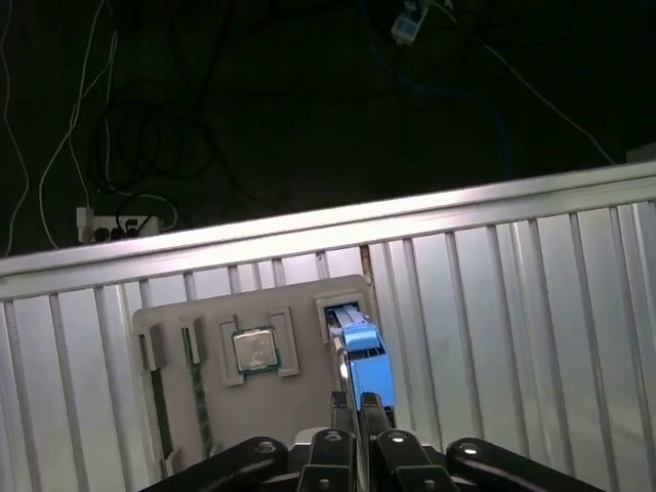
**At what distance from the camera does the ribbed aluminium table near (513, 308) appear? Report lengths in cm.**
The ribbed aluminium table near (513, 308) sits about 37.3 centimeters away.

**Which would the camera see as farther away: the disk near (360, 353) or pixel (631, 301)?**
pixel (631, 301)

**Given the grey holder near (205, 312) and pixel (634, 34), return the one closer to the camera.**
It's the grey holder near (205, 312).

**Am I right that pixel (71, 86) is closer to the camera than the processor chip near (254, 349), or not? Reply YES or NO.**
NO.

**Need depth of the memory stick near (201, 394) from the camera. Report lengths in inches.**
Roughly 13.6 inches from the viewpoint.

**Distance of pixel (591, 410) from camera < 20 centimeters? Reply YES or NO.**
NO.

